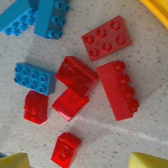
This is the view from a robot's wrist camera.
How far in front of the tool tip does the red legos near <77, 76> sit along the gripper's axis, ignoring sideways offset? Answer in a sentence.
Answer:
The fingertips would draw even with the red legos near <77, 76> after a forward move of 13 centimeters.
